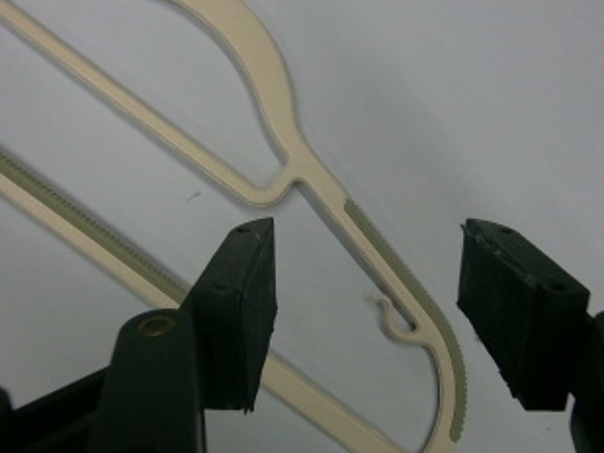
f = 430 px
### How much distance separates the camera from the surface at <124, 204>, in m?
0.190 m

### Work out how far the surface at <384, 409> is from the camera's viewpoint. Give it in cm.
19.3 cm

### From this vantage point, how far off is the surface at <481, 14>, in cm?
20.5 cm

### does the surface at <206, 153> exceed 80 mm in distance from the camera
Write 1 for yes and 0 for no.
1

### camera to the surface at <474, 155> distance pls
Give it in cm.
20.1 cm

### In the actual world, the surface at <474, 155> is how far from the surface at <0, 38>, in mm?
217 mm

